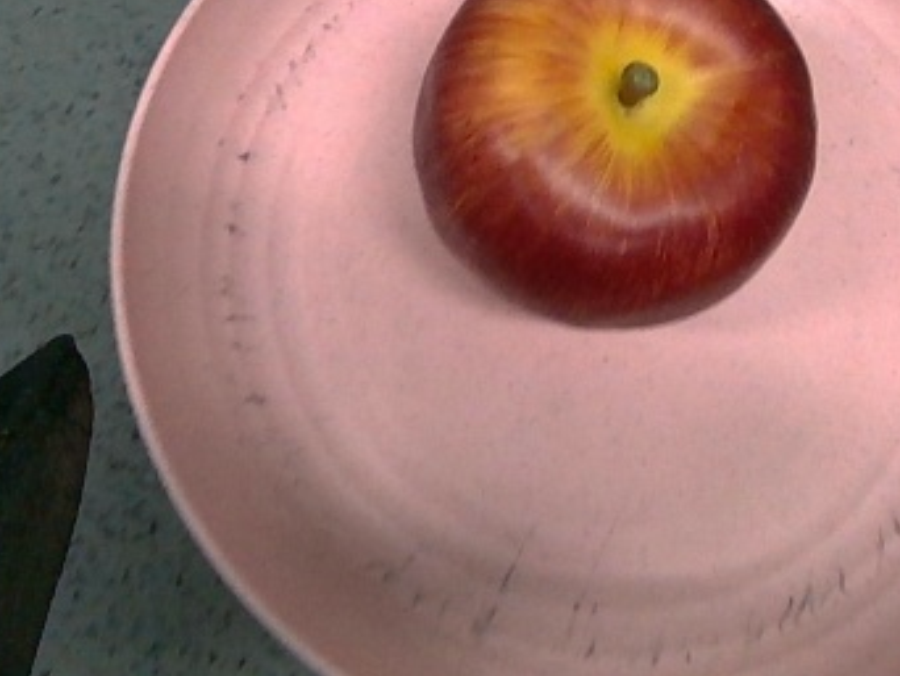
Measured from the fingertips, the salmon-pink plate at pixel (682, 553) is 144 mm away.
